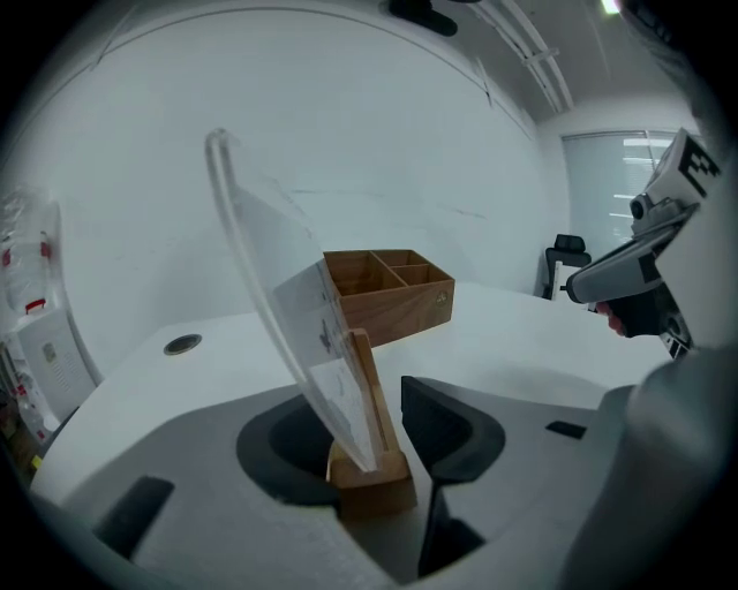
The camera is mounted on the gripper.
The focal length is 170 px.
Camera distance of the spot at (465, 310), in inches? 13 inches
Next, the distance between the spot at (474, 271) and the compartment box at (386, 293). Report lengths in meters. 0.93 meters
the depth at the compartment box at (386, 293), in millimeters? 202 millimeters
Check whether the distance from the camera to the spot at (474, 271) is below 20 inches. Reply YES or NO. NO
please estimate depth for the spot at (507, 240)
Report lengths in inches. 41 inches
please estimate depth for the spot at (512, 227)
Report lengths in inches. 41 inches
